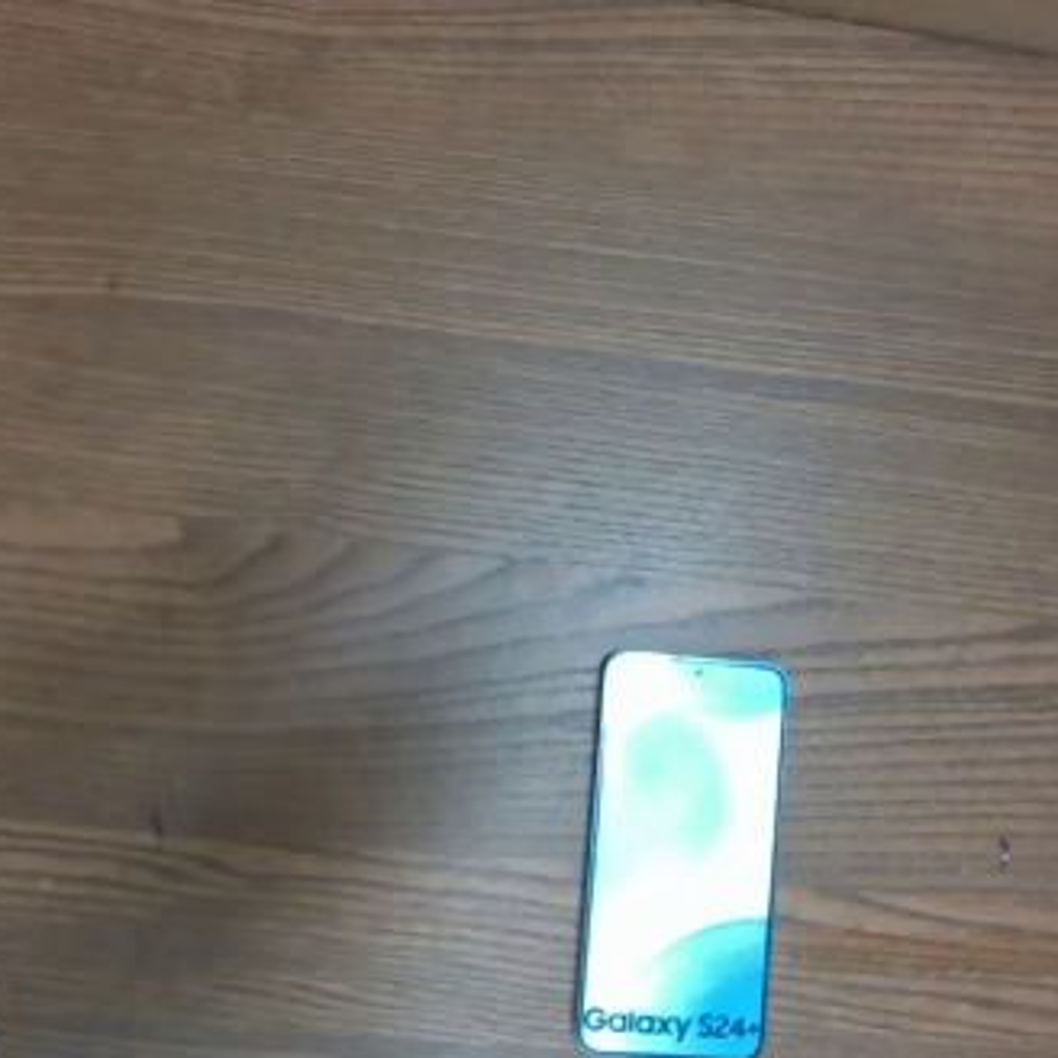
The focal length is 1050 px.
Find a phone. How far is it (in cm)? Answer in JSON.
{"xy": [678, 882], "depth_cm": 41.7}
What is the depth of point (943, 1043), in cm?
43.0
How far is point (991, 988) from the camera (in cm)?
43.3
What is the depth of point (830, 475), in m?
0.443
